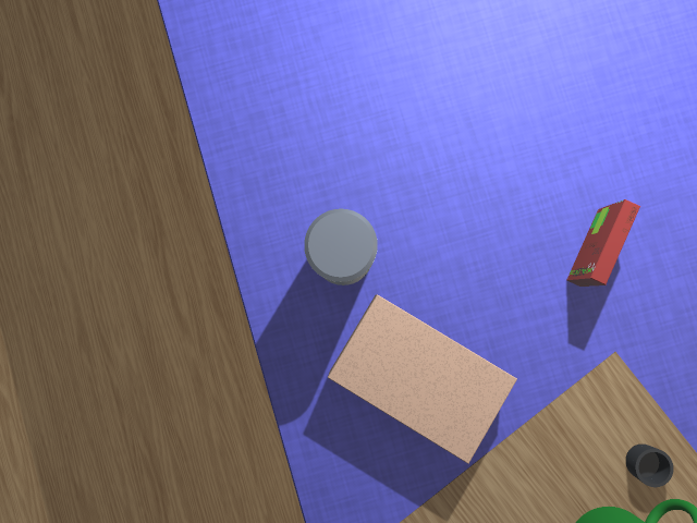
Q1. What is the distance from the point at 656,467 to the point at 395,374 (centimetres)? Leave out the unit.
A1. 30.3

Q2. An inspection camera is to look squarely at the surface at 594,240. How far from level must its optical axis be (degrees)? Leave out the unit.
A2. 0

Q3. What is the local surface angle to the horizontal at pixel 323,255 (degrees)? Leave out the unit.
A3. 0

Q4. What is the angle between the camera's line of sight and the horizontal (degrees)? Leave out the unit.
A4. 86

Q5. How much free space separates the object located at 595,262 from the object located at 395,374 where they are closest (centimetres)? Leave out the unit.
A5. 12.3

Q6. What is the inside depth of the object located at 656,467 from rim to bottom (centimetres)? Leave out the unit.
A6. 1.9

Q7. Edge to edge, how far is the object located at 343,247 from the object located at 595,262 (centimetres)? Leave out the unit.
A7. 21.5

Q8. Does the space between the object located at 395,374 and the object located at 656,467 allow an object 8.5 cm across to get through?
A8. Yes.

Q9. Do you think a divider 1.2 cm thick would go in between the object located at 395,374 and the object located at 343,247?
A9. Yes.

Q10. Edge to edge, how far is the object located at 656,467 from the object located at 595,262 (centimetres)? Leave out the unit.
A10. 17.8

